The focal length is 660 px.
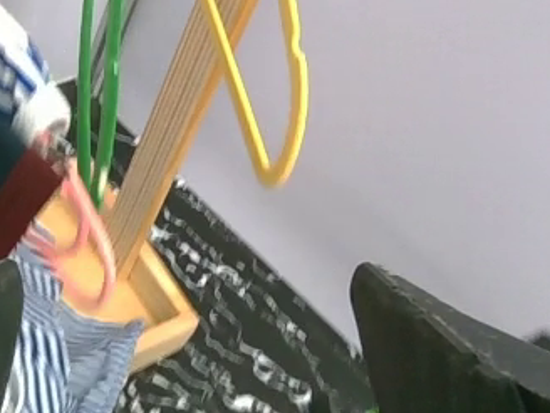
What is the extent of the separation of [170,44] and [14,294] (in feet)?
2.393

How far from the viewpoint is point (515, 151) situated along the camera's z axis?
66.1 cm

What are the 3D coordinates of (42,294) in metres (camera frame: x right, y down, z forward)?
(-0.209, 0.080, 0.571)

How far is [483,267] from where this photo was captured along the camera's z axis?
72.6 centimetres

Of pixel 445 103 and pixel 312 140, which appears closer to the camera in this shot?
pixel 445 103

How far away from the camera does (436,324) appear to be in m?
0.106

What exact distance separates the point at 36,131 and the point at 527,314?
24.45 inches

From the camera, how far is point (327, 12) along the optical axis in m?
0.698

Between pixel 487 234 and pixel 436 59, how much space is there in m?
0.189

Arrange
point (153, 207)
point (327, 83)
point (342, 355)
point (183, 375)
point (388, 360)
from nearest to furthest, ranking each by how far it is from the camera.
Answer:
point (388, 360)
point (153, 207)
point (183, 375)
point (327, 83)
point (342, 355)

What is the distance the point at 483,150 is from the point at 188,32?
323mm

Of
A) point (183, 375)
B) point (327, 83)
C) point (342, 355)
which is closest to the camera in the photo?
point (183, 375)

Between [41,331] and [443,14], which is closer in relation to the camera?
[41,331]

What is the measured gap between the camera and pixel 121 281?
2.298ft

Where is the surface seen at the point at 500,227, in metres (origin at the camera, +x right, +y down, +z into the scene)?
(0.229, 0.021, 0.698)

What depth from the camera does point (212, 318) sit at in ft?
2.430

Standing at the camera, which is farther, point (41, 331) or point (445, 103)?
point (445, 103)

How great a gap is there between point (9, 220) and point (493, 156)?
53.9cm

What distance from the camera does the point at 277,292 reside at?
813mm

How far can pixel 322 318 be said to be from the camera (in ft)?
2.698

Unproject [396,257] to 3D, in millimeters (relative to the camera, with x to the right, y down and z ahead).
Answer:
(138, 59, 775)

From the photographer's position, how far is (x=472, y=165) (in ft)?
2.253

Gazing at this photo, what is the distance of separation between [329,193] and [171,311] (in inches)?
9.45
